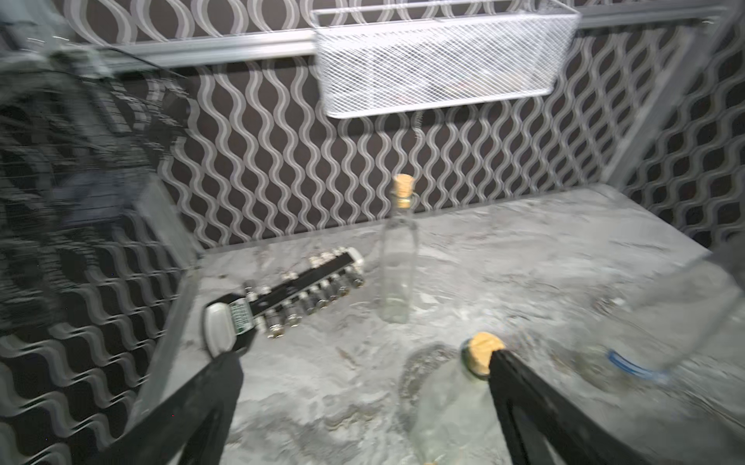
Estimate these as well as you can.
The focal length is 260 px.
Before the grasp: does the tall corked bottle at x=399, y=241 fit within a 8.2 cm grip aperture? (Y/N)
Y
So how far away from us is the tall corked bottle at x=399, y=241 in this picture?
35.8 cm
